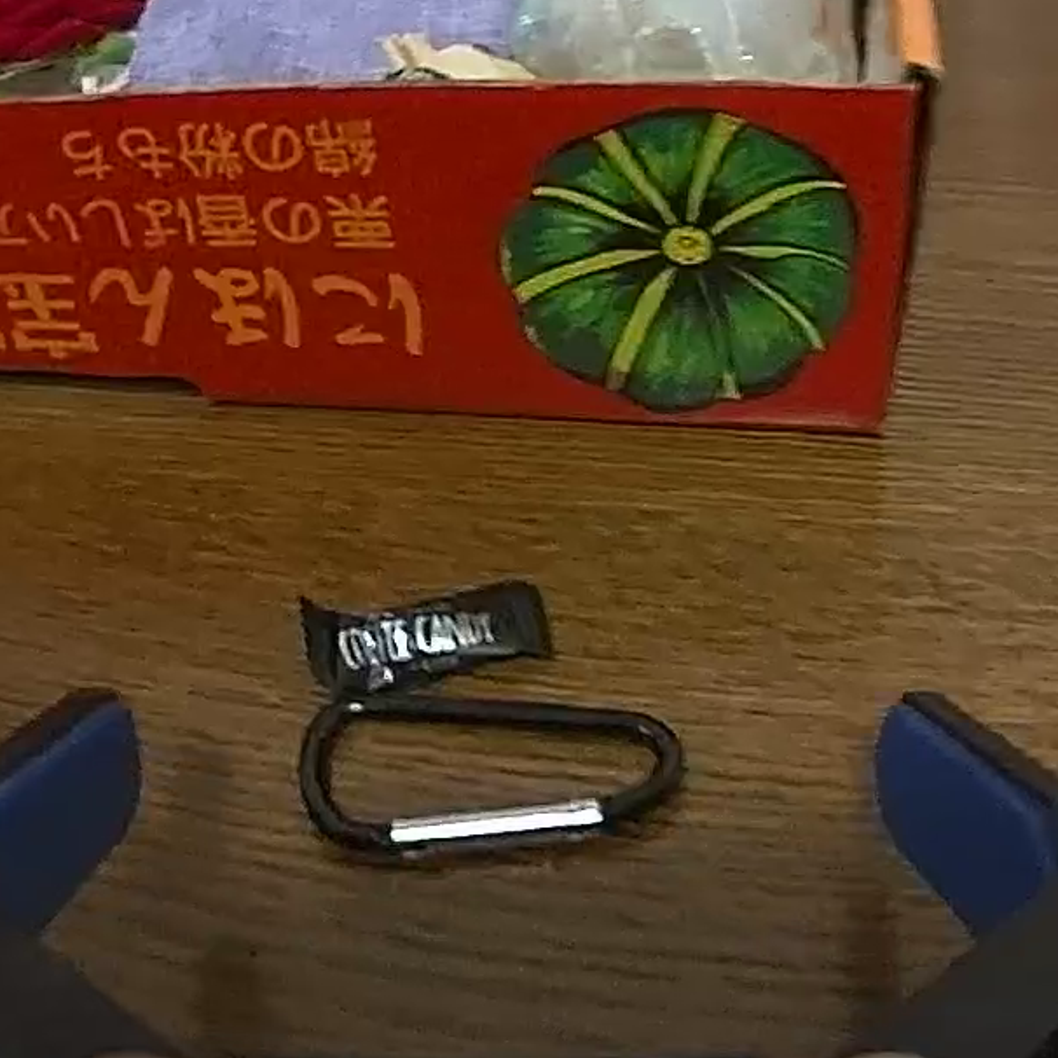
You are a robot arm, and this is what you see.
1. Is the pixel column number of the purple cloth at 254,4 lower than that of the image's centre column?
Yes.
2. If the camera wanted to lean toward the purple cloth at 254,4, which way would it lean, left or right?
Left.
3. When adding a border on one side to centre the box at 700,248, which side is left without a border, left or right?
Left.
